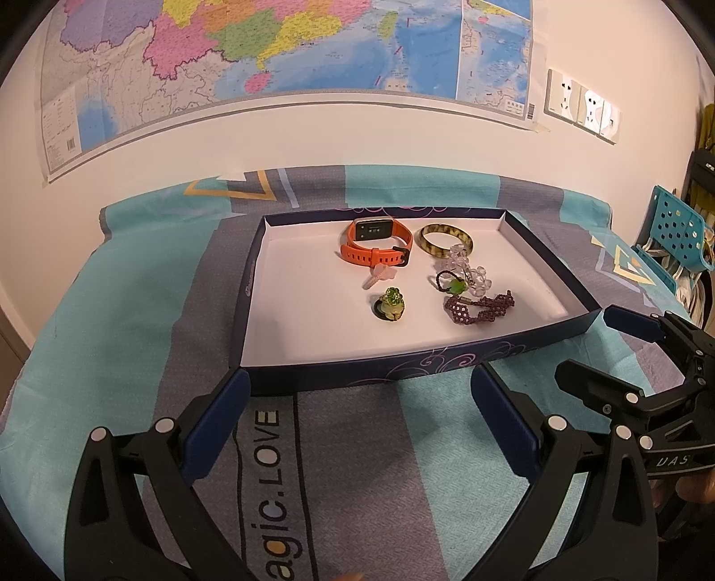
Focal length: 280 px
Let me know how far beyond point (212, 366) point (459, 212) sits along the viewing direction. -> 0.137 meters.
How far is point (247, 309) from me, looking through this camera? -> 0.181 meters.
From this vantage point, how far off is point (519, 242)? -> 0.291 meters.
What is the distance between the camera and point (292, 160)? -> 0.351 meters.
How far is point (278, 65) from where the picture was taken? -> 0.258 meters.
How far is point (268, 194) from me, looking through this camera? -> 0.358 meters.
